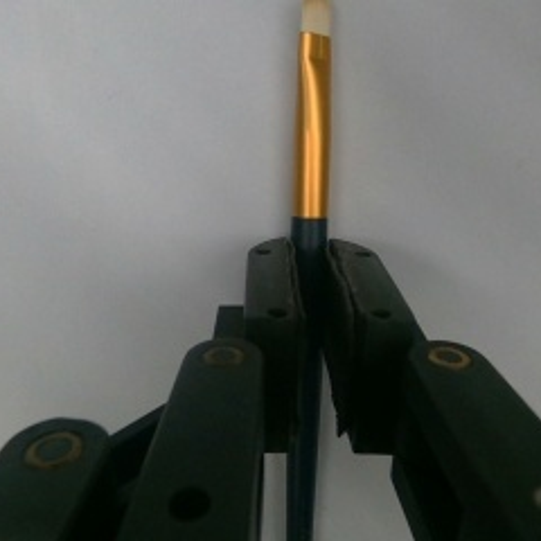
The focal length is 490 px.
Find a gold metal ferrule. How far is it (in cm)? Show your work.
Pixel: (312, 140)
Endpoints: (310, 217), (314, 35)
Apparent size = √((314 − 310)² + (217 − 35)²) = 182 px
Actual size ≈ 3.6 cm
Distance from the camera = focal length × actual size / apparent size = 490 × 3.6 / 182 = 9.7 cm
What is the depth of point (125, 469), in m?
0.06
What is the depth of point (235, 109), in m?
0.10
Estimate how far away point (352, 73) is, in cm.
10.2
